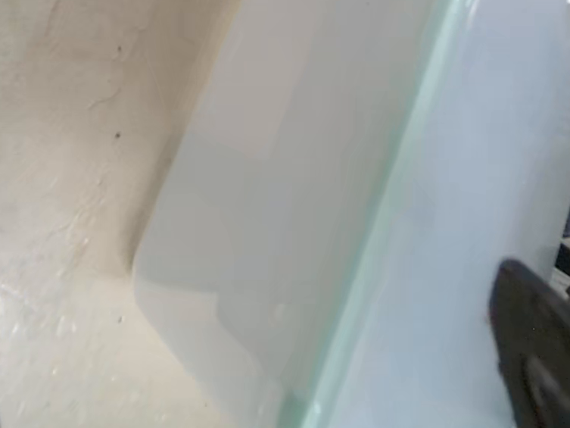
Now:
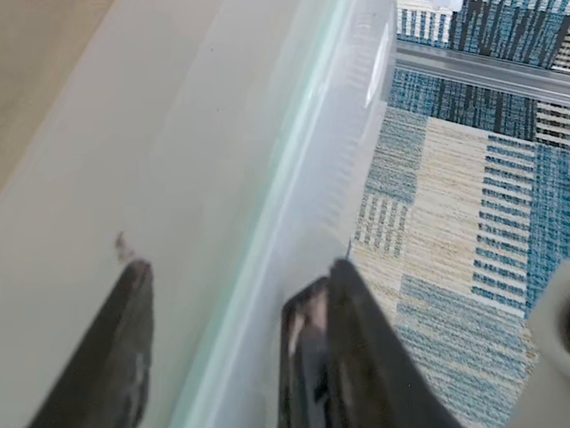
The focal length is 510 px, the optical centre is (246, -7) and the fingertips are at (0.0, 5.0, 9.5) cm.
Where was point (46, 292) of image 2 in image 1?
[254, 164]
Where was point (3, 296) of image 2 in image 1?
[219, 157]
